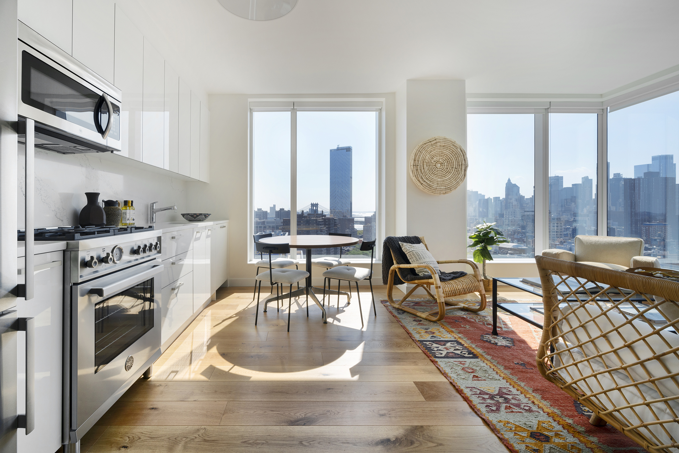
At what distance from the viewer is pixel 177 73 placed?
10.3 ft

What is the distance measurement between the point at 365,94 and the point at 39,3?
12.2 feet

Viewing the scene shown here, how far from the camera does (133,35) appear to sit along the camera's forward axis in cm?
225

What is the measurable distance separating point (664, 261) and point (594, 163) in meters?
1.54

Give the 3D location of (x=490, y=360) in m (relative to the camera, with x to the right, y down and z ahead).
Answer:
(1.05, 0.94, 2.28)

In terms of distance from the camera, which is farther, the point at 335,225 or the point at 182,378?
the point at 335,225

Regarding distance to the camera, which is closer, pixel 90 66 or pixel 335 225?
pixel 90 66

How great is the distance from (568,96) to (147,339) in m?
5.85

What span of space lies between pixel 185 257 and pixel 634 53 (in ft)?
16.5

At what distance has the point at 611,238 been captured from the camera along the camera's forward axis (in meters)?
3.60

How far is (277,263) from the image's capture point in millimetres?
3578

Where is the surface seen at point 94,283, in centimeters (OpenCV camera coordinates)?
(-107, 25, 132)

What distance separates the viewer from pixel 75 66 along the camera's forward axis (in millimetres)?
1514

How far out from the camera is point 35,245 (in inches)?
42.1

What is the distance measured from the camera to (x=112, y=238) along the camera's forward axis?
1444 millimetres

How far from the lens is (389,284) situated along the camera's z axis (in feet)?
11.3

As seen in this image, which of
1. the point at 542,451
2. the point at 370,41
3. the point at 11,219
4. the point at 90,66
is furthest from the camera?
the point at 370,41

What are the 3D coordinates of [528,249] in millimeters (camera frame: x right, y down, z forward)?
(2768, 330, 4817)

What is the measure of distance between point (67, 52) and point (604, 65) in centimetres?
510

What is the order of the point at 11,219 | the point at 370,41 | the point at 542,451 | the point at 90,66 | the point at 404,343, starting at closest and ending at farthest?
the point at 11,219 → the point at 542,451 → the point at 90,66 → the point at 404,343 → the point at 370,41

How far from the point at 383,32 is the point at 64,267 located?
3.04m

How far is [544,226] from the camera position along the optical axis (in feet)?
15.7

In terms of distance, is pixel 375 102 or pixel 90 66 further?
pixel 375 102
